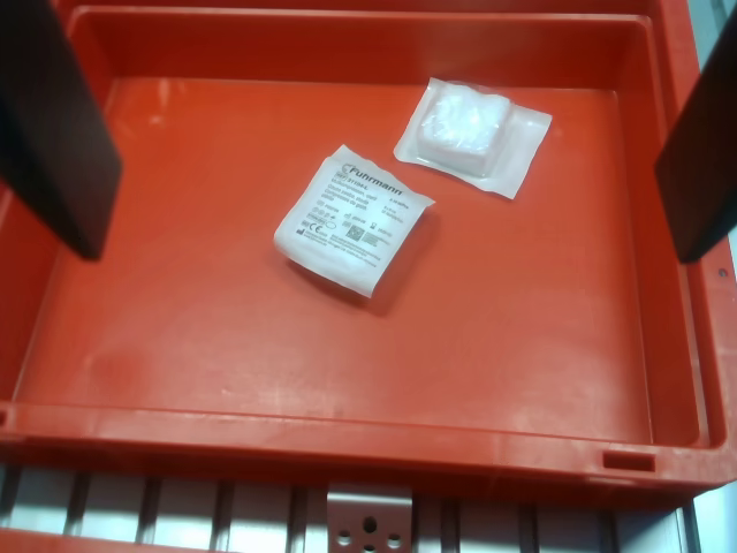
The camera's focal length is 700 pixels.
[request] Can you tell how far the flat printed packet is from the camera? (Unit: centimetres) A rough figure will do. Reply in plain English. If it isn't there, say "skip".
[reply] Around 41 centimeters.
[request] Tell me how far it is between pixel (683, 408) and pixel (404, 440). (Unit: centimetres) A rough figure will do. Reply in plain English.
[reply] Around 14 centimeters.
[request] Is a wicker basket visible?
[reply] No
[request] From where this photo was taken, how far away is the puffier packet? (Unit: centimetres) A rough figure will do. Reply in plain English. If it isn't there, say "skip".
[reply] Looks like 44 centimeters.
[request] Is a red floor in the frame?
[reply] Yes
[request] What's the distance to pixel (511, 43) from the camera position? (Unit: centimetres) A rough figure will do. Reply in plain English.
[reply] Pixel (511, 43) sits about 46 centimeters away.
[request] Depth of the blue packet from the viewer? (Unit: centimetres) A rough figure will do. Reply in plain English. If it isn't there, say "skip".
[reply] skip
